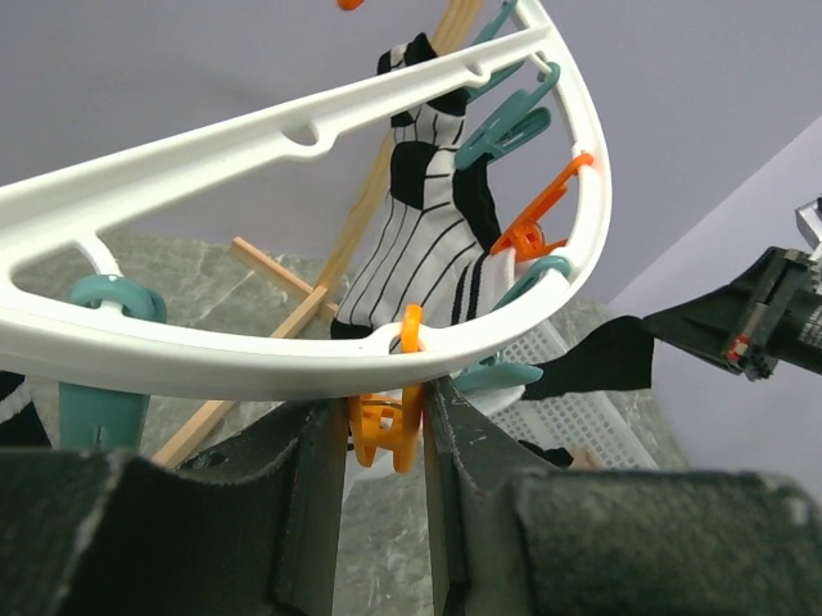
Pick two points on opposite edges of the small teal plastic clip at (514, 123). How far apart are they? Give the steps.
True size ≈ 2.2 cm
Edges: (499, 106), (528, 140)
Apparent size = √((528 - 499)² + (140 - 106)²) = 45 px
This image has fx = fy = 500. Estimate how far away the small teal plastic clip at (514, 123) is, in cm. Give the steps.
Depth = focal length · true size / apparent size = 500 · 2.2 / 45 = 24.4 cm
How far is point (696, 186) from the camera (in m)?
0.81
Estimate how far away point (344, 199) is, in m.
0.67
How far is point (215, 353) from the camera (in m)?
0.09
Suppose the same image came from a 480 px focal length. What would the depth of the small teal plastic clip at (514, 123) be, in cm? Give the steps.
Depth = focal length · true size / apparent size = 480 · 2.2 / 45 = 23.5 cm
